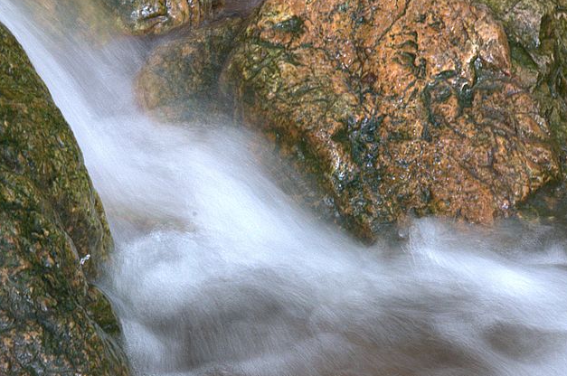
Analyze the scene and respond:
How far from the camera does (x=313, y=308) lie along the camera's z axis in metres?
4.27

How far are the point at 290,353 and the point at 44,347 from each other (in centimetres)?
121

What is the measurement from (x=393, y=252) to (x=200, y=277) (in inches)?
41.4

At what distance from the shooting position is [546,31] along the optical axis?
545 centimetres

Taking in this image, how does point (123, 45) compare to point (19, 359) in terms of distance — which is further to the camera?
point (123, 45)

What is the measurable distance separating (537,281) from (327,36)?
1.81 meters

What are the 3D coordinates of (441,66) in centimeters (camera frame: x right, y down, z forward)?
(89, -68, 489)

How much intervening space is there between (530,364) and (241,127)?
2172 mm

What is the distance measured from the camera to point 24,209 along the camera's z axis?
3.31 meters

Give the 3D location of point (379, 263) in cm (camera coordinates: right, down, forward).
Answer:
(51, 40, 461)

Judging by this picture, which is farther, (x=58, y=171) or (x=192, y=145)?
(x=192, y=145)

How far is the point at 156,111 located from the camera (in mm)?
5553

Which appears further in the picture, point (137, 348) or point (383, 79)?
point (383, 79)

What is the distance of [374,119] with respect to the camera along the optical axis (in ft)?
15.9

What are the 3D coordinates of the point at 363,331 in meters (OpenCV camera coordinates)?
(0.38, 0.68, 4.10)

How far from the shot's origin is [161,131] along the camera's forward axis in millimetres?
5451

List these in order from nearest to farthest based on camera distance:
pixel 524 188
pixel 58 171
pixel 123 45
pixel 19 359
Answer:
pixel 19 359, pixel 58 171, pixel 524 188, pixel 123 45

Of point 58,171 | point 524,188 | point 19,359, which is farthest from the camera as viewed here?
point 524,188

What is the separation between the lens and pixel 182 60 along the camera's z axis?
5632 millimetres

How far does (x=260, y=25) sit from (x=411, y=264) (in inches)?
65.8

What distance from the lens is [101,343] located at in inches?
132

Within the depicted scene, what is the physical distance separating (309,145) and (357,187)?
1.15 feet

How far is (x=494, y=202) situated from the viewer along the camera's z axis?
475 centimetres
